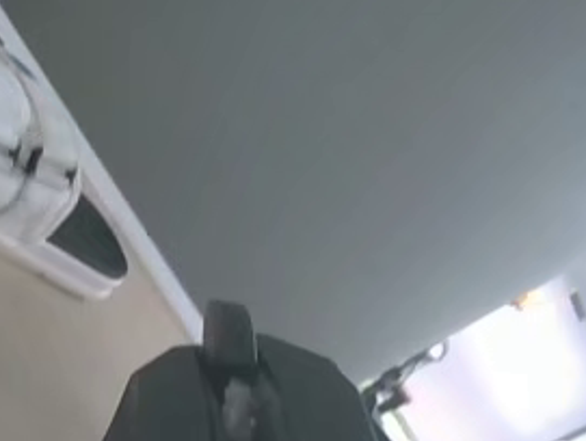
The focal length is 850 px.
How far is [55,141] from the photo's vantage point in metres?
0.423

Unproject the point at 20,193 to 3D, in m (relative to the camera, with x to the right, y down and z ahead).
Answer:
(-0.134, -0.015, 0.411)

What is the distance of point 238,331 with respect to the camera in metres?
0.090

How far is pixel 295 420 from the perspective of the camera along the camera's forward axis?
0.074 m

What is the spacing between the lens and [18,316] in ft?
1.388

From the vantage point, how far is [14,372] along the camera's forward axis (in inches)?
14.98

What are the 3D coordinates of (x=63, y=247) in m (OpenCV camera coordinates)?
(-0.130, 0.014, 0.474)

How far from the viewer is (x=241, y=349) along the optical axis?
0.286 feet

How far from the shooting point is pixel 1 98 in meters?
0.398

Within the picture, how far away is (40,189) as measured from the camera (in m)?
0.420

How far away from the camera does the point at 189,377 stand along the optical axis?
81 mm
